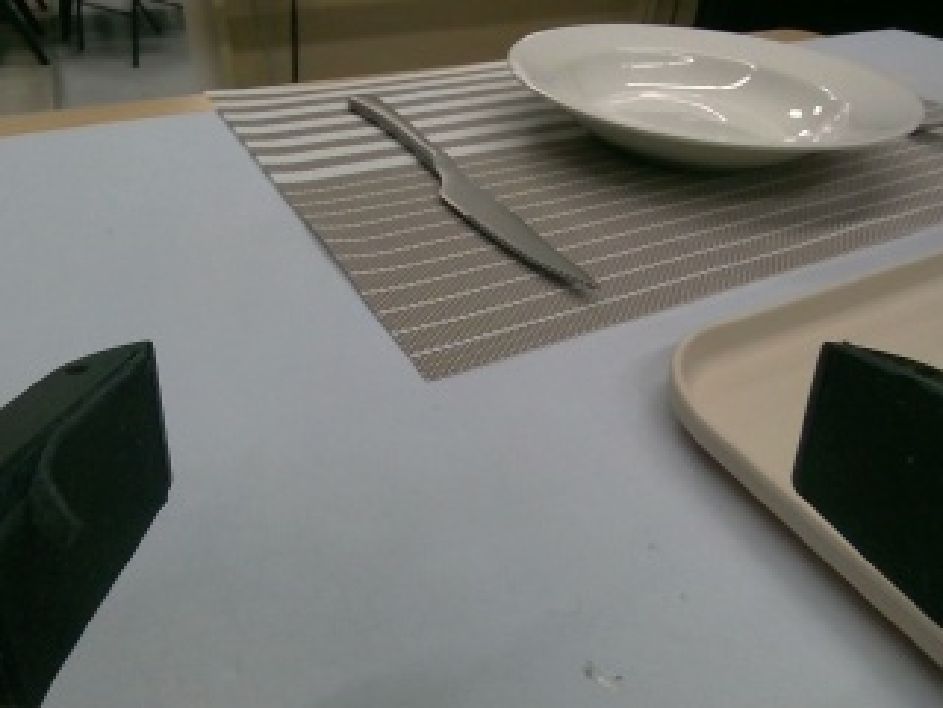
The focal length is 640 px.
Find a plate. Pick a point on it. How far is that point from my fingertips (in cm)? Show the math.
Where the fingertips would meet: at (469, 365), depth ≈ 11.2 cm
Plate: at (708, 98), depth ≈ 40.2 cm
Forward = object depth - fingertip depth = 40.2 - 11.2 = 29.0 cm
Right of the fingertips ≈ 17.7 cm
Down from the fingertips ≈ -16.3 cm
Distance = sqrt(forward^2 + right^2 + down^2) = sqrt(29.0^2 + 17.7^2 + (-16.3)^2) = 37.7 cm
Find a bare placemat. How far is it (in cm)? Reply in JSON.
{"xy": [676, 234], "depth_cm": 28.0}
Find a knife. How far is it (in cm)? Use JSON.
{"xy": [461, 196], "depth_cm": 29.5}
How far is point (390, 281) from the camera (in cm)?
24.3
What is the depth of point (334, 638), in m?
0.137
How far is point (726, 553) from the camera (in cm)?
15.7
